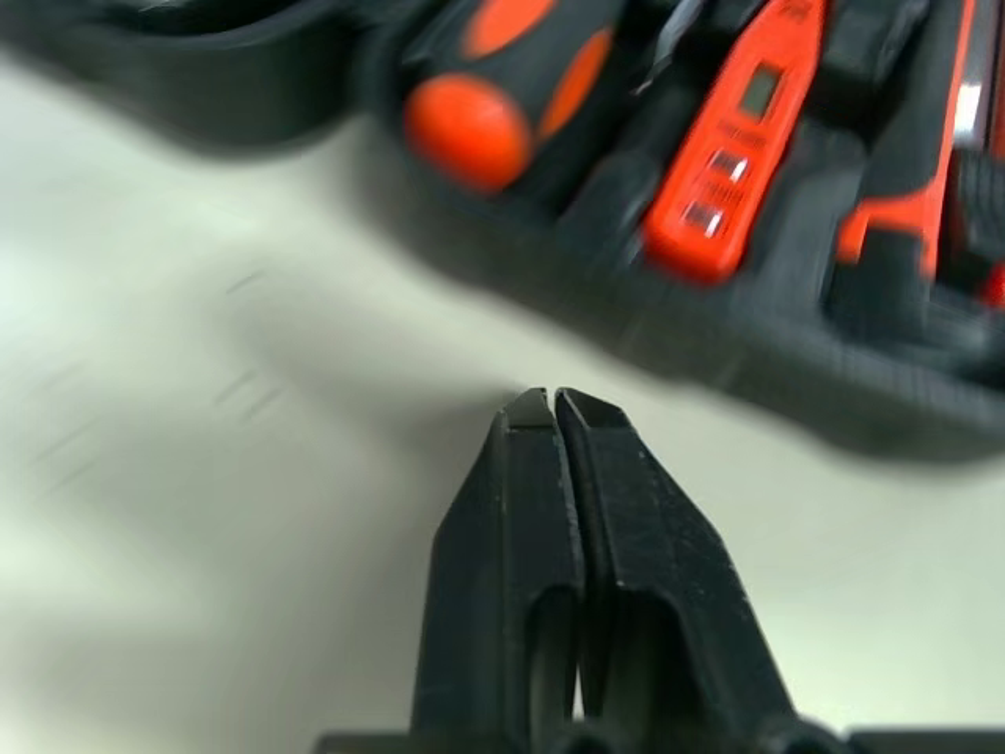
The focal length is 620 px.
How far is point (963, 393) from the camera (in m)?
0.10
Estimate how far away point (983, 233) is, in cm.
11.1
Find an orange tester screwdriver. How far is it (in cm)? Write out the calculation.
Pixel: (729, 142)
Endpoints: (699, 112), (783, 152)
Size in the image = sqrt((783 - 699)^2 + (152 - 112)^2) = 93 px
True size ≈ 1.7 cm
Distance from the camera = focal length * true size / size in the image = 620 * 1.7 / 93 = 11.3 cm
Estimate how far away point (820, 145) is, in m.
0.12
